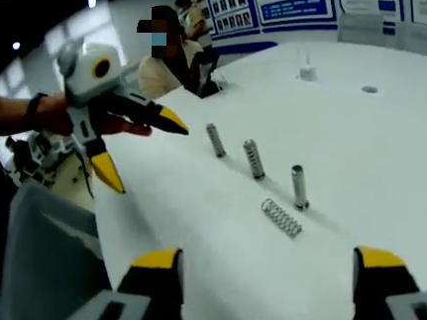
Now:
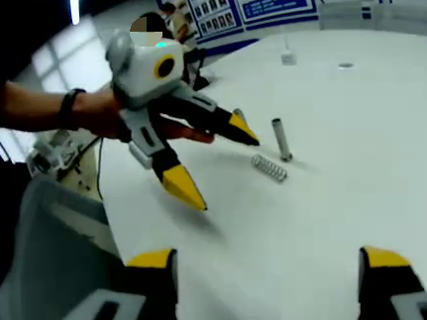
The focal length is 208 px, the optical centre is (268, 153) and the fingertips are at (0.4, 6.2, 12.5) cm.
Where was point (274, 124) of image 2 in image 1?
[295, 171]
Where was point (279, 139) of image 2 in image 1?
[297, 184]
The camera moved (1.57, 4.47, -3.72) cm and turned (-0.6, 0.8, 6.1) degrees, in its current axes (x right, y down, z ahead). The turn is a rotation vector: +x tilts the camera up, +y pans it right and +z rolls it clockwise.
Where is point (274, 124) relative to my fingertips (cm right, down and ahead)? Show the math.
In image 1: (295, 171)
Lens distortion: small
Corrected for the turn = (295, 171) rotated by (0.6, -0.8, -6.1) degrees = (294, 166)
Parallax in y = 166 - 124 = 42 px
Pixels from centre = 166 - 153 = 13 px
Depth = (focal length × move down - pixels from centre × move ahead) / parallax = (208 × 4.47 - 13 × (-3.72)) / 42 = (929.76 - (-48.36)) / 42 = 978.12 / 42 = 23.3 cm
Right of the camera = (x - centre x) × depth / focal length = (274 - 268) × 23.3 / 208 = 0.7 cm
Down from the camera = (y - centre y) × depth / focal length = (124 - 153) × 23.3 / 208 = -3.2 cm
From the fingertips = (right, down, depth) - fingertips = (0.7, -3.2, 23.3) - (0.4, 6.2, 12.5) = (0.3, -9.4, 10.8) cm
Is that point where the fingertips would close? no
